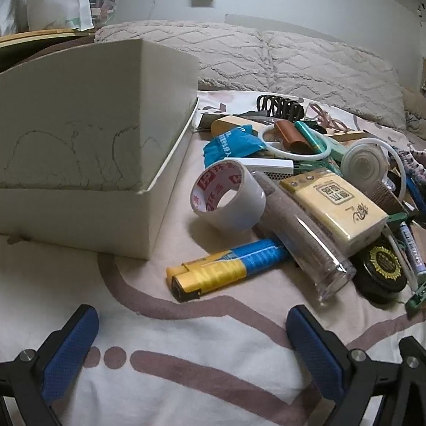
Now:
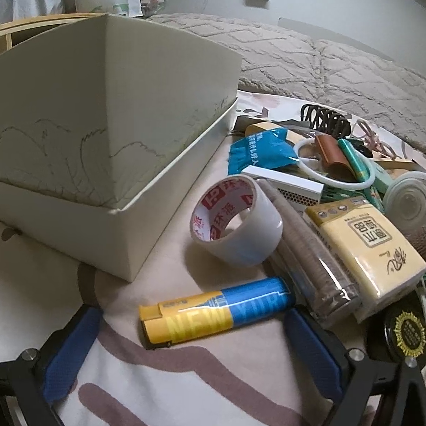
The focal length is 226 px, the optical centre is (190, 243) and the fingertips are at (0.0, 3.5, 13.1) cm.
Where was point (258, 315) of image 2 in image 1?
[264, 264]
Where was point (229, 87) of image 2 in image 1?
[192, 89]
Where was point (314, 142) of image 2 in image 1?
[274, 128]
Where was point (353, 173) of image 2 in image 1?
[310, 147]
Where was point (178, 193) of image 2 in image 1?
[170, 183]
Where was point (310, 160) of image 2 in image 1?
[274, 143]
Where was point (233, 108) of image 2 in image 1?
[196, 107]
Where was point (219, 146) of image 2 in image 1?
[190, 142]
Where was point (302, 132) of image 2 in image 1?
[262, 121]
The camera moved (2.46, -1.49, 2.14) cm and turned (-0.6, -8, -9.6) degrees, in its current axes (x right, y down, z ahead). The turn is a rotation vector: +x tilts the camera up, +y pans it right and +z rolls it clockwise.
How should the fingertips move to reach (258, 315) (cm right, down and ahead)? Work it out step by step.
In image 1: (264, 264)
Lens distortion: too large to triangulate
Depth by eye: about 9.9 cm
Right of the camera: about 3.2 cm
Down from the camera: about 3.4 cm
From the fingertips = (right, down, depth) - fingertips = (3.2, 3.4, 9.9) - (0.0, 3.5, 13.1) = (3.2, -0.1, -3.2) cm
Would the fingertips close on that exact spot? maybe
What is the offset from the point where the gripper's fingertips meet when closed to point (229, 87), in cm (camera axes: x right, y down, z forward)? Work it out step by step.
In image 1: (192, 89)
Lens distortion: too large to triangulate
Depth by eye: about 20.4 cm
Right of the camera: about 4.2 cm
Down from the camera: about -17.2 cm
From the fingertips = (right, down, depth) - fingertips = (4.2, -17.2, 20.4) - (0.0, 3.5, 13.1) = (4.2, -20.7, 7.3) cm
Would the fingertips close on that exact spot? no
